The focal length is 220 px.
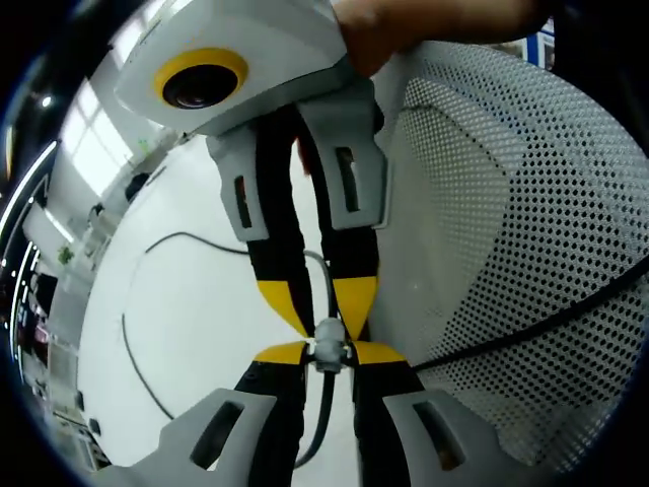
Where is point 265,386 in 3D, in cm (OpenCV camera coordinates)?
(-2.3, 5.1, 6.3)

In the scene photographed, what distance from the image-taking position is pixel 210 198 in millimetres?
466

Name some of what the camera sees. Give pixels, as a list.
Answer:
- cable gland (328, 342)

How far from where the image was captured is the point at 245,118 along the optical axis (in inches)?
2.97

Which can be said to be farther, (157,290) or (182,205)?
(182,205)

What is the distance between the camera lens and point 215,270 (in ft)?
1.049

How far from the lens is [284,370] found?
0.243 ft

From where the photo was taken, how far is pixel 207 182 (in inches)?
21.01

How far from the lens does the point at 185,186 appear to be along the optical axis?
0.590 m

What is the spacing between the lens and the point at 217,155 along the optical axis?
0.092m

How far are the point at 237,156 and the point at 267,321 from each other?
0.209m

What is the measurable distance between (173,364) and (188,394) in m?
0.059

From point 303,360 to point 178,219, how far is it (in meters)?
0.556

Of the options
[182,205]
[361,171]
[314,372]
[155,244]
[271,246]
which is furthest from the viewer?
[182,205]

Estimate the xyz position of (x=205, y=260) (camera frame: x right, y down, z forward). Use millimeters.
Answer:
(-221, 26, 342)

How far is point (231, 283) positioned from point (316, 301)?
14.0 centimetres

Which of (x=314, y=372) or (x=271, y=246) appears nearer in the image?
(x=271, y=246)

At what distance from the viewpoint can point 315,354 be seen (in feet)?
0.348
